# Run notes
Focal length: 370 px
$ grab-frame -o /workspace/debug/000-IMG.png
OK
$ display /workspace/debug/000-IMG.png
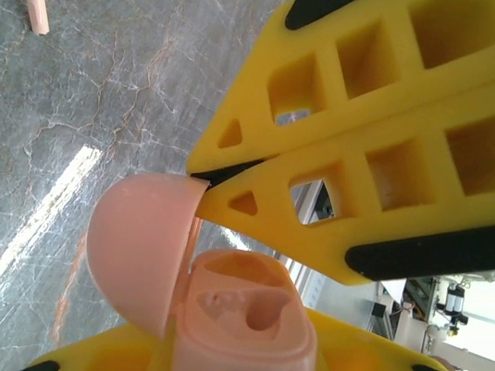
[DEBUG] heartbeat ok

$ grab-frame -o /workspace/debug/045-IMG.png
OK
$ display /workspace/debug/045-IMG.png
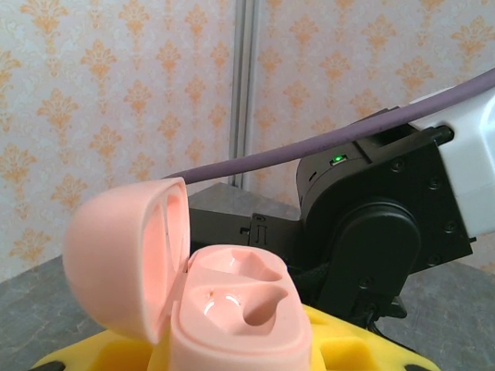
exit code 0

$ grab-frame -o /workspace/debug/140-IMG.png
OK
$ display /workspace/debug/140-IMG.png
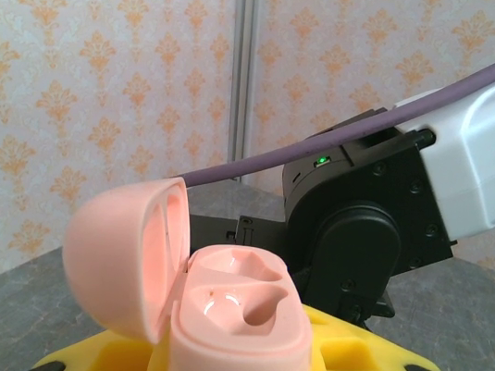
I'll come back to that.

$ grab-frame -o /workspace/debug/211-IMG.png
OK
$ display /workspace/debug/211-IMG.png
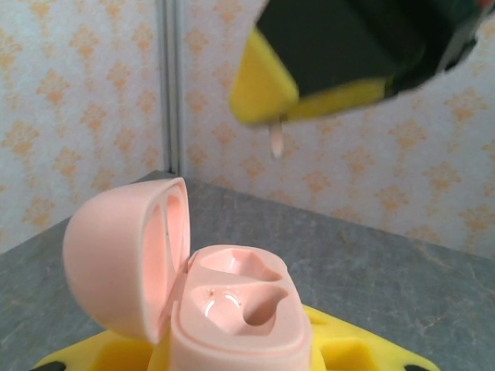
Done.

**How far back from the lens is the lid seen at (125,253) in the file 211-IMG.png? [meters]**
0.050 m.

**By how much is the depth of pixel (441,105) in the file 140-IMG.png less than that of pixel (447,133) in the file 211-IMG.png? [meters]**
0.456 m.

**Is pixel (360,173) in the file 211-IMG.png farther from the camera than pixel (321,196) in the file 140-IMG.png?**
Yes.

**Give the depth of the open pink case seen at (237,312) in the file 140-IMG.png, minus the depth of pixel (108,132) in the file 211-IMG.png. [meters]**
-0.611 m.

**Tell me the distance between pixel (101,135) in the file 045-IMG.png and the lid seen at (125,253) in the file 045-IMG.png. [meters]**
0.560 m.

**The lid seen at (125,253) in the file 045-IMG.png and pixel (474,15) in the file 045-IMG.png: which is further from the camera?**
Pixel (474,15) in the file 045-IMG.png.

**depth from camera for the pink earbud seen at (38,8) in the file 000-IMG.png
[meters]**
0.130 m.

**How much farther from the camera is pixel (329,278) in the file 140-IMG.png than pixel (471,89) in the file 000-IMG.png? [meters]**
0.101 m.

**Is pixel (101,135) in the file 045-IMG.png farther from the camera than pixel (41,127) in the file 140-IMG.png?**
Yes.

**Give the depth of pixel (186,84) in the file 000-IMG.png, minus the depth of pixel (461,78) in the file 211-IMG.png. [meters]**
-0.359 m.

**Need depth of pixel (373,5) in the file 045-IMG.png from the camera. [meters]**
0.633 m.

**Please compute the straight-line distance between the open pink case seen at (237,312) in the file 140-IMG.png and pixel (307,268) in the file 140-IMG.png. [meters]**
0.105 m.

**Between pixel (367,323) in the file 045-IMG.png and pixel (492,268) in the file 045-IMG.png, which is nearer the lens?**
Pixel (367,323) in the file 045-IMG.png.

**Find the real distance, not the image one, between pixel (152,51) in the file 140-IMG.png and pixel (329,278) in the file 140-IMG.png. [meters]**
0.556 m.

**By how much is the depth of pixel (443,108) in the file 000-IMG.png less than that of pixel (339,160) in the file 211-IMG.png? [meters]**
0.651 m.

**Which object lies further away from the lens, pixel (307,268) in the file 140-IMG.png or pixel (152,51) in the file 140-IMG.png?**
Pixel (152,51) in the file 140-IMG.png.

